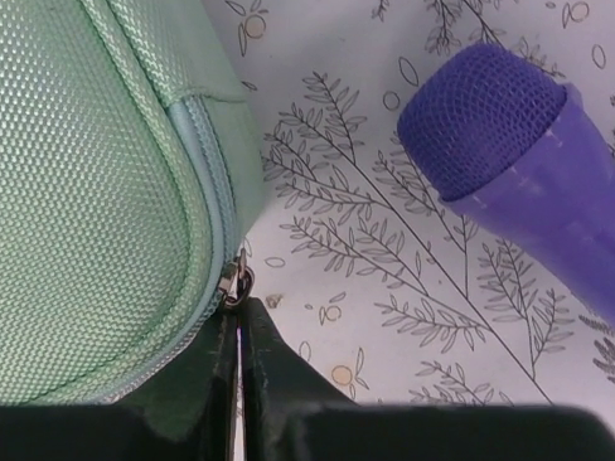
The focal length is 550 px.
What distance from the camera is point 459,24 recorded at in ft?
0.642

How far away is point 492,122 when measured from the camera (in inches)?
6.28

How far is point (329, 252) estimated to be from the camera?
211 mm

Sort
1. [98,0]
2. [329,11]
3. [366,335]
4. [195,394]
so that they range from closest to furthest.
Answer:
[195,394] → [98,0] → [329,11] → [366,335]

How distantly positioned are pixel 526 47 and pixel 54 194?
0.538 ft

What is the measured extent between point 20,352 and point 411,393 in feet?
0.504

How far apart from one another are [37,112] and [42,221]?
0.023 m

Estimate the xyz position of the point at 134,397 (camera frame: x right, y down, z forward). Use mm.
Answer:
(-26, 25, 78)

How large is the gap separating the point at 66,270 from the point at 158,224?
23 millimetres

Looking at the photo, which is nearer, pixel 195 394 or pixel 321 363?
pixel 195 394

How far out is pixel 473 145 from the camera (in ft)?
0.527

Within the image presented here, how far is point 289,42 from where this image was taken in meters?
0.196

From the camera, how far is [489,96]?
0.161 metres

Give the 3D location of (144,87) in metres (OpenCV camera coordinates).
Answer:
(-0.034, -0.030, 0.111)

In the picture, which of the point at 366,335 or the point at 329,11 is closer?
the point at 329,11

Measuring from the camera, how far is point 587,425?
35mm

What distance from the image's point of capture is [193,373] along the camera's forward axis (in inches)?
3.50

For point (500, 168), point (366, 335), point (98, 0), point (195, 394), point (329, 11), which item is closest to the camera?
point (195, 394)

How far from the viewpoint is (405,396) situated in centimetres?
22.3

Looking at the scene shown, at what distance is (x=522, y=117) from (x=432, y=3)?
61mm

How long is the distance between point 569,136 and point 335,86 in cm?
7.8

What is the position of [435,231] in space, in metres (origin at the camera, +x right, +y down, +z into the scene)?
(0.047, 0.000, 0.210)

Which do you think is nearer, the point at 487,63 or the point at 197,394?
the point at 197,394
